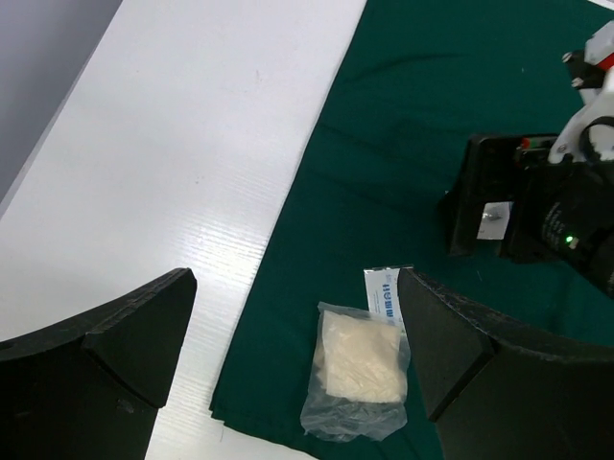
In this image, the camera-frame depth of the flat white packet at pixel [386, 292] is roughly 352 mm.
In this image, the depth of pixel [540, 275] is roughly 378 mm.
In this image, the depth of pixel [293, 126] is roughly 377 mm.
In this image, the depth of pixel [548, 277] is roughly 378 mm.
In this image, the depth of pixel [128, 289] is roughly 328 mm.
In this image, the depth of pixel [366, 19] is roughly 412 mm.
